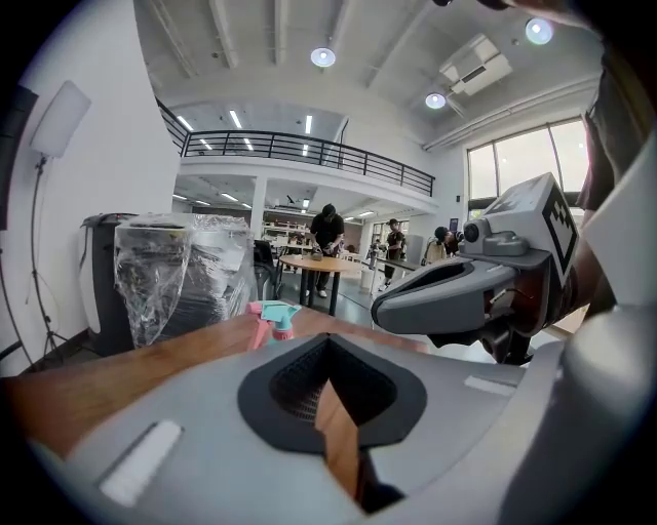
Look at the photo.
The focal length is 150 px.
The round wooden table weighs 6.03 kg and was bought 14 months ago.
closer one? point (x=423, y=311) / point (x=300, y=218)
point (x=423, y=311)
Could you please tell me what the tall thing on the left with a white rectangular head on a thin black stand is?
It looks like a studio light on a stand.
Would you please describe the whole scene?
This is a wide fisheye view of a bright, white-walled indoor space with a high ceiling and an upper level. A gripper device fills the foreground above a brown wooden surface, with another grey device on the right. A few people are in the background, one of them standing at a round wooden table.
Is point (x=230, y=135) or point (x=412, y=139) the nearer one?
point (x=230, y=135)
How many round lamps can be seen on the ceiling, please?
Three round lamps
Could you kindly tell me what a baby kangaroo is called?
A baby kangaroo is called a joey.
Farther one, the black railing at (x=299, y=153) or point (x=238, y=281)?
black railing at (x=299, y=153)
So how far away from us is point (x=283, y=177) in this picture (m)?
3.35
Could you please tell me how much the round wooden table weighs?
6.03 kg
